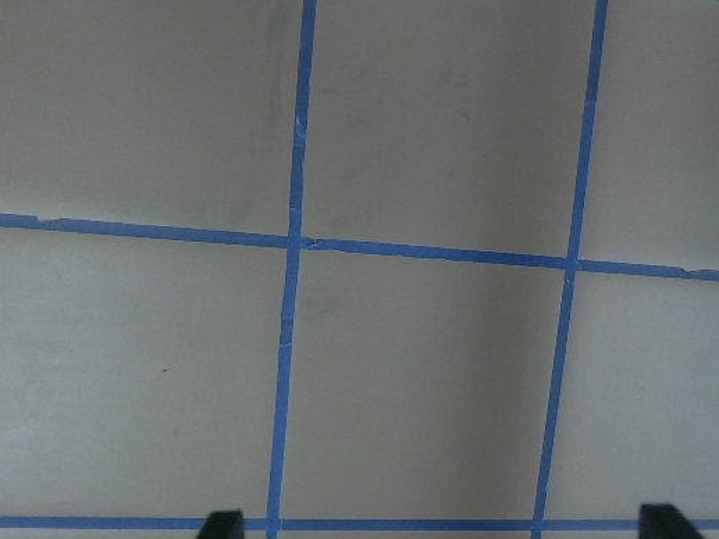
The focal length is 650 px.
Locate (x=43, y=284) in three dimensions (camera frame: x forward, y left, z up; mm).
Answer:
(501, 239, -11)

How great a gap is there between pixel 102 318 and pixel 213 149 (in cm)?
15.7

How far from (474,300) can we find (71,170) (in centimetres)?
33.0

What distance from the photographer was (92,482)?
52.1cm

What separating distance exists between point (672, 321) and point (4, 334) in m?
0.551

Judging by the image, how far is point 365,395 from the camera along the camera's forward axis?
53.8 cm

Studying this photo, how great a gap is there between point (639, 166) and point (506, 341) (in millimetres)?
187

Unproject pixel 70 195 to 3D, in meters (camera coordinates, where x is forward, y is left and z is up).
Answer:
(0.497, 0.216, 0.056)

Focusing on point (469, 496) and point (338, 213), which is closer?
point (338, 213)

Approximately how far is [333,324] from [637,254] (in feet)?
0.887

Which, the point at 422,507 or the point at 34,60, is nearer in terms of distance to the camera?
the point at 34,60

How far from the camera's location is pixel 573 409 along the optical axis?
56.1 centimetres

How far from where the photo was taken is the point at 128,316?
1.674ft

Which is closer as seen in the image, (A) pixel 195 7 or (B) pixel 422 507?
(A) pixel 195 7

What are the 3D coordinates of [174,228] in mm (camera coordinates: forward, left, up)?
(508, 142, 31)

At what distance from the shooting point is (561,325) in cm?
55.1

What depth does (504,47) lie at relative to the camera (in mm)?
521

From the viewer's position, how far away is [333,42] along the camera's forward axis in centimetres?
50.6

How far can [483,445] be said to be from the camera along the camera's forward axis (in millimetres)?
555

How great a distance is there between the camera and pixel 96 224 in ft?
1.643

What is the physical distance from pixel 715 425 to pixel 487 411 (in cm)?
22.1
